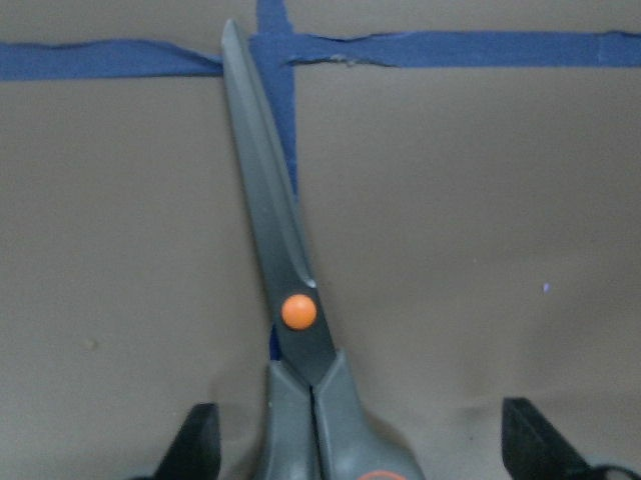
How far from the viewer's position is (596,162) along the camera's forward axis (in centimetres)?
14.6

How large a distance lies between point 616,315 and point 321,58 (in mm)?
128

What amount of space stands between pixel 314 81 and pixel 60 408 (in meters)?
0.123

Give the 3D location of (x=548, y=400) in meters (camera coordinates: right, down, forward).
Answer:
(0.078, 0.054, 0.159)

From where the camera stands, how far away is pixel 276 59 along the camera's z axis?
130mm

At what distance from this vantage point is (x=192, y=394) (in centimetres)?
14.4

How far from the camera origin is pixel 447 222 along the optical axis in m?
0.144

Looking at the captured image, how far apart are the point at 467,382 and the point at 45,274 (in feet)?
0.441

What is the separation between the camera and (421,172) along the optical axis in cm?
14.0

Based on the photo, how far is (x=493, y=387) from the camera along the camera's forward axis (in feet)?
0.511

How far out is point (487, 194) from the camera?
144 mm

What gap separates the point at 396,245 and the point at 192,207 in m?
0.062

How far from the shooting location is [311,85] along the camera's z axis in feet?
0.435

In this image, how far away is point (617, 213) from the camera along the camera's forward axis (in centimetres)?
15.0

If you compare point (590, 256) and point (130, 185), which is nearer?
point (130, 185)

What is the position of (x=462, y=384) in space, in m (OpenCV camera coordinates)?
(0.047, 0.047, 0.154)

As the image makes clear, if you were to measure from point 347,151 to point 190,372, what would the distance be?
82 millimetres

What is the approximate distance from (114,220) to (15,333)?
0.045m

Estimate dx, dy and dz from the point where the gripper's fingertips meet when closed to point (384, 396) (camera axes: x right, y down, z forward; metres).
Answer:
(0.008, -0.007, -0.008)

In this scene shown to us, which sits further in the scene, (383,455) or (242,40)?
(383,455)

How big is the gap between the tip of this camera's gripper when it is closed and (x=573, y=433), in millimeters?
77

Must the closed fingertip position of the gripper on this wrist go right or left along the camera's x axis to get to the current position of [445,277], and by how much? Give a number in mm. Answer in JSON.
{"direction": "right", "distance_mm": 27}

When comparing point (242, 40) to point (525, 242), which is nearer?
point (242, 40)

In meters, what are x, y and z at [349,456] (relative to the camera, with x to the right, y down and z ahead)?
(0.009, 0.067, 0.146)
